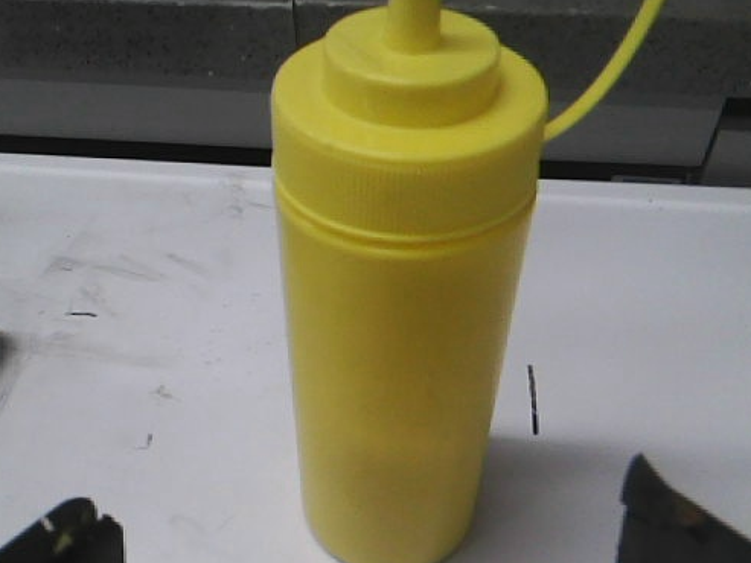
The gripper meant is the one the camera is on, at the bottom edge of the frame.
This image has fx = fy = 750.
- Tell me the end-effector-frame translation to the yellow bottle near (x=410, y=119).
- 0.9 centimetres right; 6.0 centimetres up; 5.8 centimetres forward
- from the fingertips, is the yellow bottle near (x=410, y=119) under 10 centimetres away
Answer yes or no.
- yes
